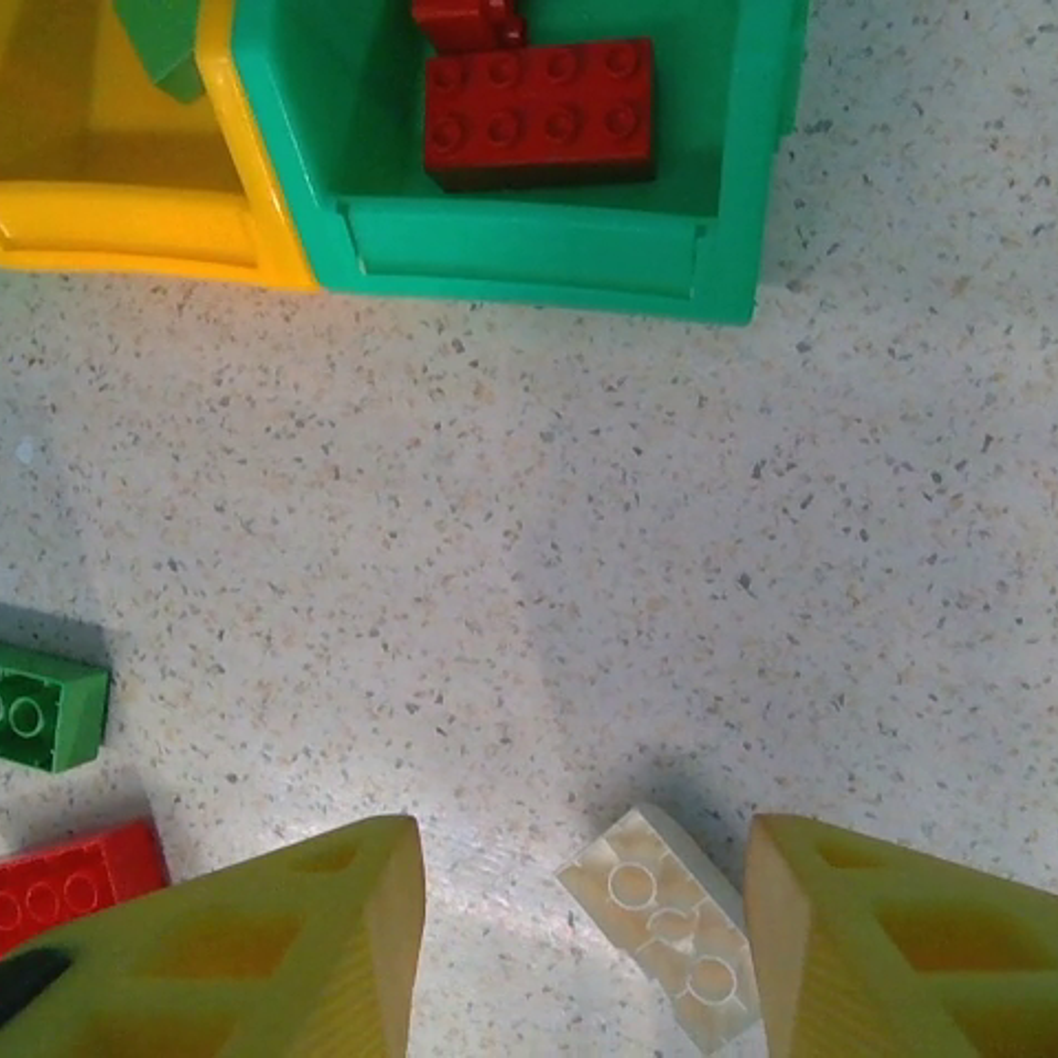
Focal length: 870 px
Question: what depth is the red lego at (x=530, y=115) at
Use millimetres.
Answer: Estimated at 234 mm.

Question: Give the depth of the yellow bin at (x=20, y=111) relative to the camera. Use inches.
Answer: That's 10.3 in.

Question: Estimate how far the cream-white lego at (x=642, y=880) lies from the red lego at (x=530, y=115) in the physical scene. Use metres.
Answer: Approximately 0.210 m.

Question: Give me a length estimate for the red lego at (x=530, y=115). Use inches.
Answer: Around 2.4 in, longest side.

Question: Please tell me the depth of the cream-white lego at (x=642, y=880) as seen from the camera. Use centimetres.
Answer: I'd estimate 23.3 cm.

